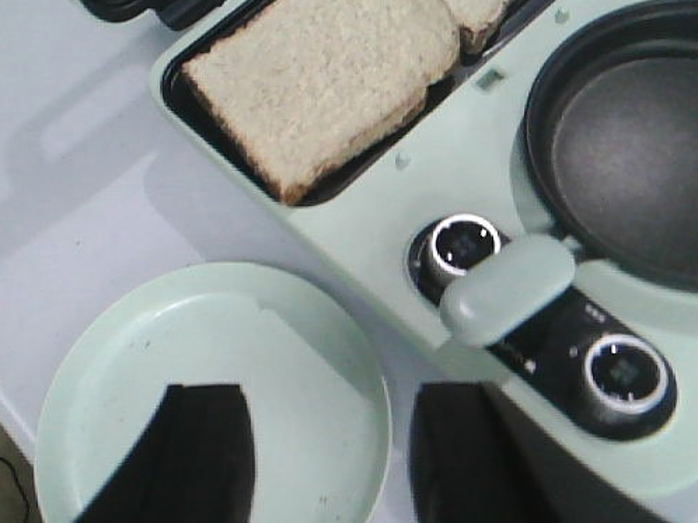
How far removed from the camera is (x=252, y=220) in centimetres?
42.4

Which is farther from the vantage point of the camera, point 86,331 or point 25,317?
point 25,317

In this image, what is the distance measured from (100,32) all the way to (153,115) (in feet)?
0.295

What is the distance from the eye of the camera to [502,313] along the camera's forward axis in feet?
0.921

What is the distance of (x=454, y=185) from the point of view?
35.6 cm

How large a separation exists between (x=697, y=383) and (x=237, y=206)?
265 mm

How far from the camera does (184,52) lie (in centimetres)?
40.7

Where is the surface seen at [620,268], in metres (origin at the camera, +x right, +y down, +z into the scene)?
(0.126, 0.003, 0.329)

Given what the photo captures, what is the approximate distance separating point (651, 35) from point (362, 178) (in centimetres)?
17.0

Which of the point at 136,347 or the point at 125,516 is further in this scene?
the point at 136,347

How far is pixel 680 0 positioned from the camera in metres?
0.365

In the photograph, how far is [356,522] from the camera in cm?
33.5

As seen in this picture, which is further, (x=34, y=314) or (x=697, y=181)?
(x=34, y=314)

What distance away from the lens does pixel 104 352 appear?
386 millimetres

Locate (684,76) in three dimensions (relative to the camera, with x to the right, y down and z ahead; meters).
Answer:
(0.177, -0.098, 0.376)

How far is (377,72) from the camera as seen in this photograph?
1.203 feet

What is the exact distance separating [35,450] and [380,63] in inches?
10.62

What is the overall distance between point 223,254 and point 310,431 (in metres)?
0.121

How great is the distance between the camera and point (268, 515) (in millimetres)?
347

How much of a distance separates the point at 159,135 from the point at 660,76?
303 mm

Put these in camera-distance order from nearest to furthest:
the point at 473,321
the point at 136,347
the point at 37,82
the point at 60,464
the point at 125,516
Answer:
the point at 125,516
the point at 473,321
the point at 60,464
the point at 136,347
the point at 37,82

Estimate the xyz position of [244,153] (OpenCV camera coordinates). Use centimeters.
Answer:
(-5.6, -5.8, 36.6)

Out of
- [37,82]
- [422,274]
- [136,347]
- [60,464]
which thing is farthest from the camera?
[37,82]
